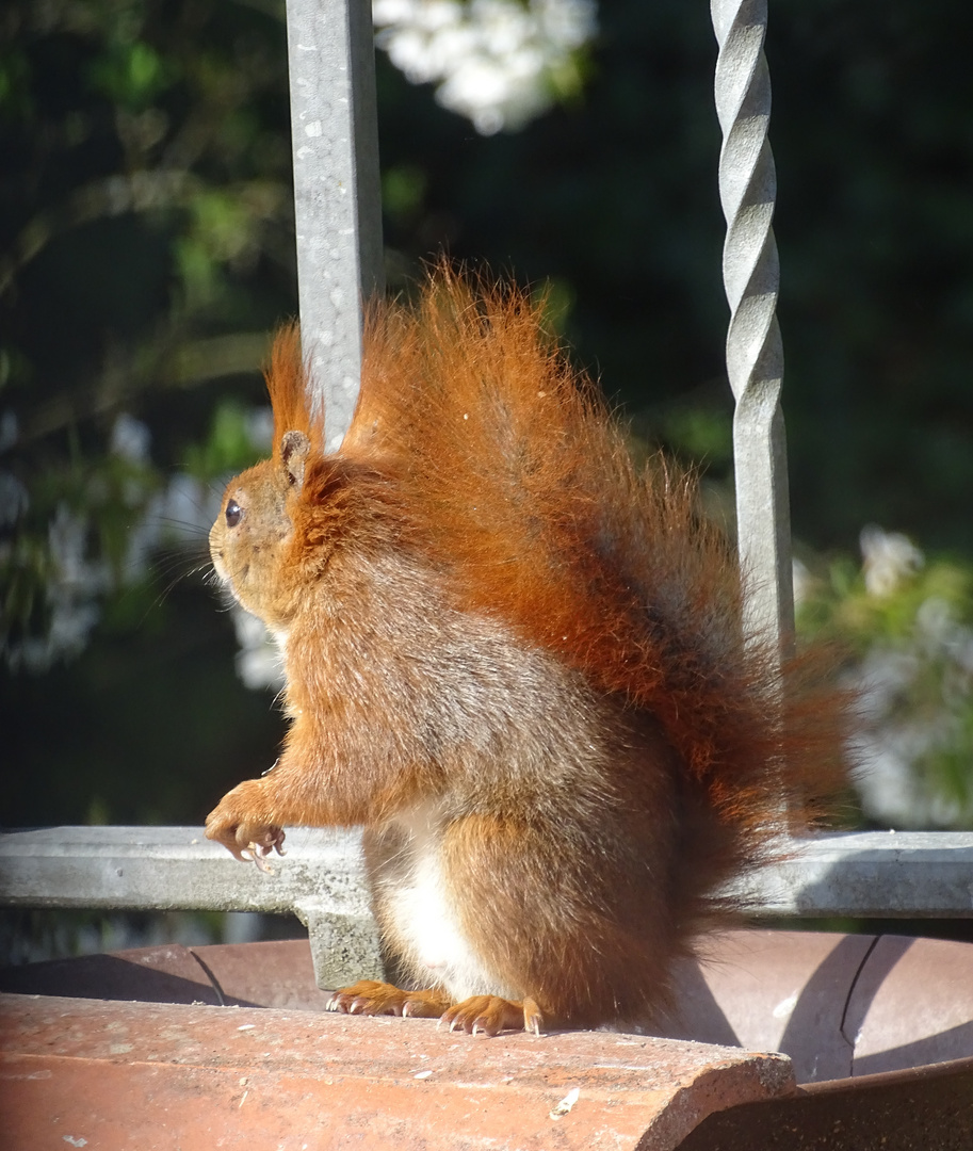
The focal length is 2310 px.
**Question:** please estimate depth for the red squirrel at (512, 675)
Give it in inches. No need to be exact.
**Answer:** 24in

